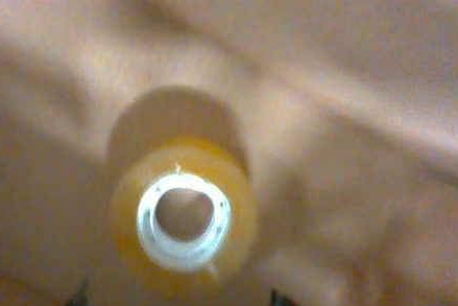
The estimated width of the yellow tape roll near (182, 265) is 58 millimetres.
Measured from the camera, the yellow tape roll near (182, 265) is 141 millimetres away.
